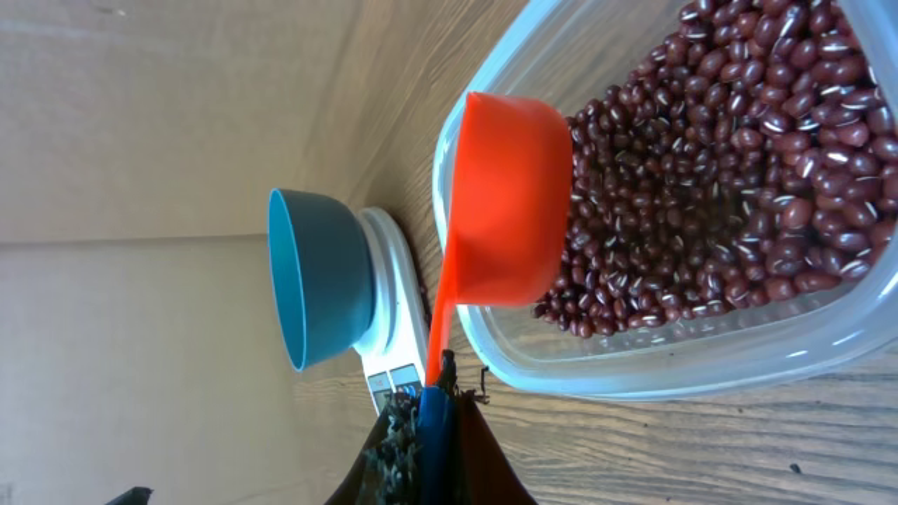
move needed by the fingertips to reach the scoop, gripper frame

0.016 m to the right, 0.035 m up and 0.036 m forward, gripper frame.

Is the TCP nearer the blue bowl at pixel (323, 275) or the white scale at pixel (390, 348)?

The nearer one: the blue bowl.

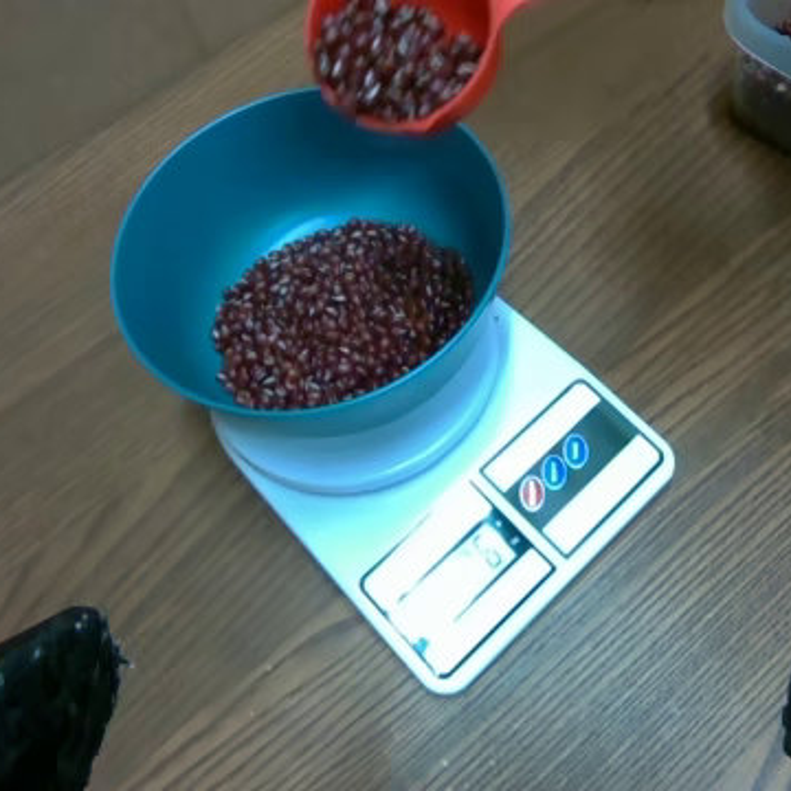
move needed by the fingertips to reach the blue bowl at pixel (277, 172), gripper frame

0.093 m to the left, 0.016 m up and 0.296 m forward, gripper frame.

